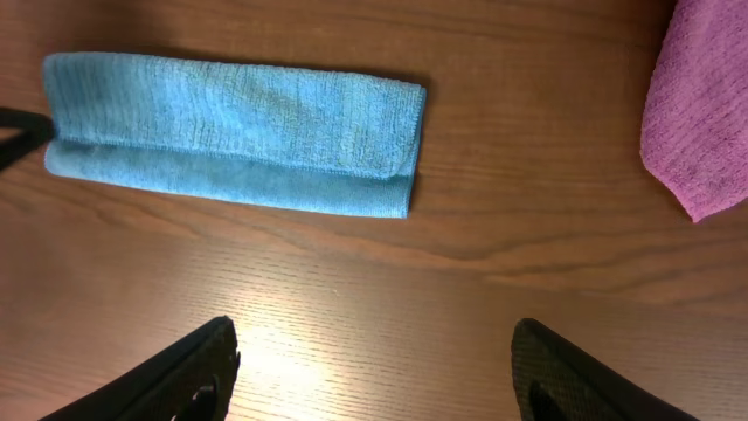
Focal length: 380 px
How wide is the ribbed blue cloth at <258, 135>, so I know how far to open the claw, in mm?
About 109 mm.

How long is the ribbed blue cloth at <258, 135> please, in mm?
About 311 mm.

